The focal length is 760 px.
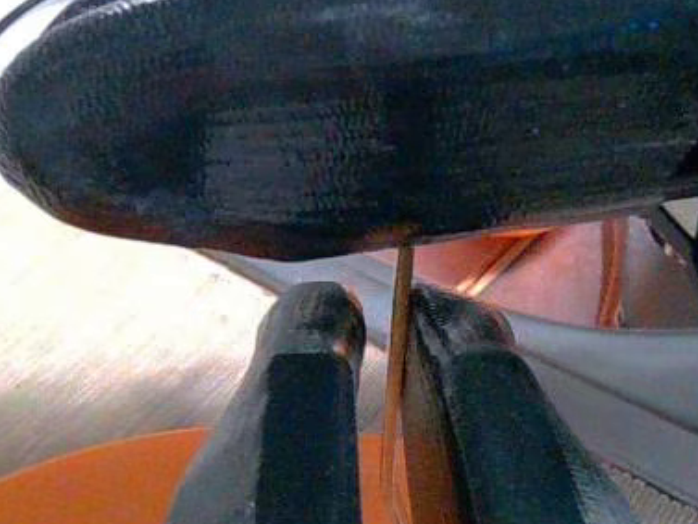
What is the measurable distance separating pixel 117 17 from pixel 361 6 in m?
0.02

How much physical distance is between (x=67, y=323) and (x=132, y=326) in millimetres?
27

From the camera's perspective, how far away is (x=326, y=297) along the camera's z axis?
95 mm

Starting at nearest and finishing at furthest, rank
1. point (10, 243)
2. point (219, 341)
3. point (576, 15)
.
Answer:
point (576, 15)
point (219, 341)
point (10, 243)

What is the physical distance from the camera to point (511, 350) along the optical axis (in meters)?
0.08

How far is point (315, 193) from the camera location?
0.233 feet

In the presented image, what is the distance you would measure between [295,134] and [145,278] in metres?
0.22

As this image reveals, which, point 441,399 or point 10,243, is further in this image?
point 10,243

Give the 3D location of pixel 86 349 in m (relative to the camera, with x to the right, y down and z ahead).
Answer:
(-0.094, 0.031, 0.259)

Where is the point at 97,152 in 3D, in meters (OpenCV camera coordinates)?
(-0.024, -0.010, 0.068)

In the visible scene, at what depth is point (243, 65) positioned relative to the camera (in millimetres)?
64

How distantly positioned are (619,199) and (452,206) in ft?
0.05

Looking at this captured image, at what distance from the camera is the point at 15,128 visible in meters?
0.07

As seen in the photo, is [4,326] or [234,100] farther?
[4,326]

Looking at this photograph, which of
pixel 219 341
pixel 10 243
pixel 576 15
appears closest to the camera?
pixel 576 15

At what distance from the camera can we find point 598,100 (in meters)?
0.07

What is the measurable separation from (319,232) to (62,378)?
0.21m

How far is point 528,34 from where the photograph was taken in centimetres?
6.3

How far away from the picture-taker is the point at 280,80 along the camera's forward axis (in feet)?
0.21

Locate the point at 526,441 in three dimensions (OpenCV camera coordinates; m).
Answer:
(0.016, 0.016, 0.067)

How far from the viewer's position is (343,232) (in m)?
0.07
